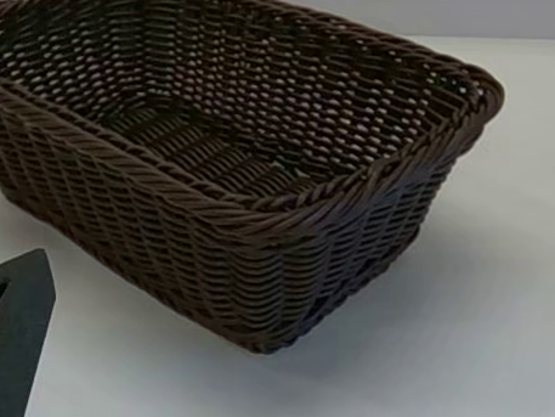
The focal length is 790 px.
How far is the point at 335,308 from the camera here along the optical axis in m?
0.391

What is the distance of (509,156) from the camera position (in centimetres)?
53.4

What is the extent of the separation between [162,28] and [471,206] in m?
0.240

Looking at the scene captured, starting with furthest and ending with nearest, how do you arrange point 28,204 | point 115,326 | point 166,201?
point 28,204, point 115,326, point 166,201

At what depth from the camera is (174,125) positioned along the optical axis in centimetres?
54.5

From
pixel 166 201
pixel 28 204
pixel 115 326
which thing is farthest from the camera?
pixel 28 204

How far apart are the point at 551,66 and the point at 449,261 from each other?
0.316 m

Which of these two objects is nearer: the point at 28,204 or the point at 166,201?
the point at 166,201

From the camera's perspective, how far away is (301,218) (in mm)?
308

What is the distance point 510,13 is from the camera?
0.713 metres

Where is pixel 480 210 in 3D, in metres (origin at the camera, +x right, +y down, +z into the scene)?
(0.122, 0.002, 0.473)

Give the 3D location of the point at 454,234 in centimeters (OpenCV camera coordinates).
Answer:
(10.2, 1.5, 45.1)

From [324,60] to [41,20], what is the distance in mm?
177

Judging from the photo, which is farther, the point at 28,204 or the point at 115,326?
the point at 28,204

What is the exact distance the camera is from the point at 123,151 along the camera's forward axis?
0.345 metres

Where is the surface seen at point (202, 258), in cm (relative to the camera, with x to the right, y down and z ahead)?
(-3.3, 2.2, 34.1)

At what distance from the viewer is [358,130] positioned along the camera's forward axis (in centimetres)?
46.6

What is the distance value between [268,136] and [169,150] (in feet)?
0.215

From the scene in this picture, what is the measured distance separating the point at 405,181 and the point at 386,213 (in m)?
0.024

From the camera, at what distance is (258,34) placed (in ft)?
1.653

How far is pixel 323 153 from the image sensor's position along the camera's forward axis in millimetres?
487

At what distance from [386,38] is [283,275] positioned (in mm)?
177
